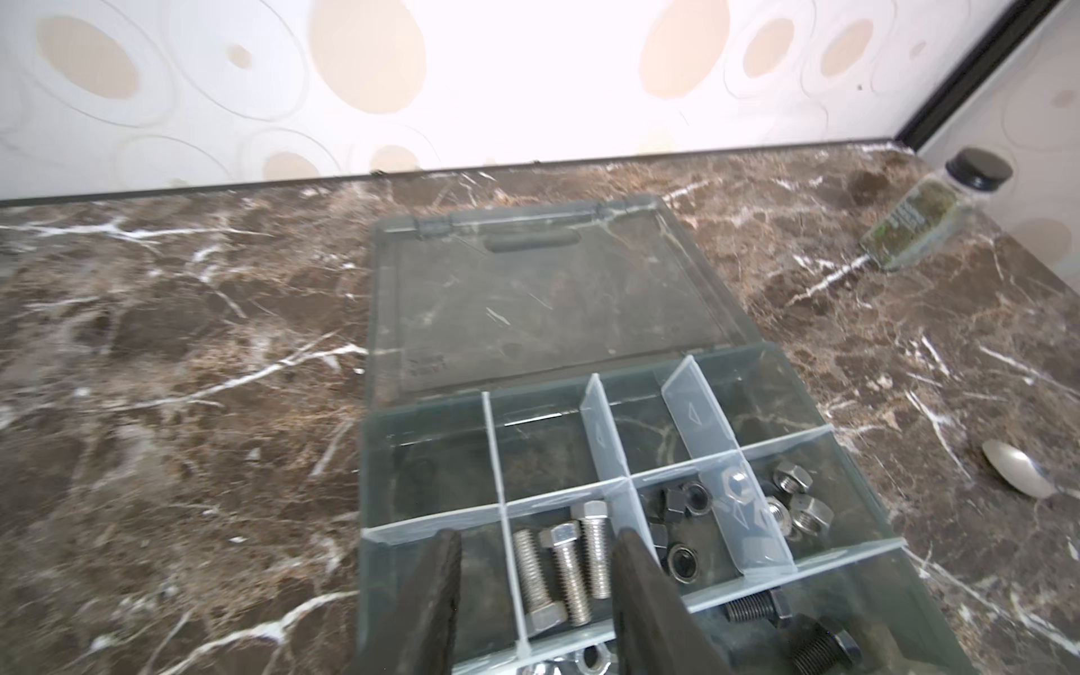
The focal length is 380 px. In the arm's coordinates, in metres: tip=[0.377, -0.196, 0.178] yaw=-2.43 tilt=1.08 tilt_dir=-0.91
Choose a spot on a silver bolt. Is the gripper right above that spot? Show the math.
Silver bolt: at (590, 512)
Going straight down, the gripper lands at: (513, 588)
Gap right in the image ≈ 0.050 m
Gap up in the image ≈ 0.039 m
Image right, in the arm's axes = (cos(yaw), sin(yaw)) = (cos(-2.43), sin(-2.43)) = (-0.757, -0.653)
Image up, in the arm's axes = (-sin(yaw), cos(yaw)) = (0.653, -0.757)
Move = gap right × image right + gap up × image up = 0.050 × (-0.757, -0.653) + 0.039 × (0.653, -0.757) = (-0.012, -0.062) m
Goal = tip + move = (0.377, -0.196) + (-0.012, -0.062) = (0.365, -0.258) m
Distance to move = √((-0.012)² + (-0.062)²) = 0.063 m
Lined up (within 0.02 m)? 0.063 ≥ 0.02, so no
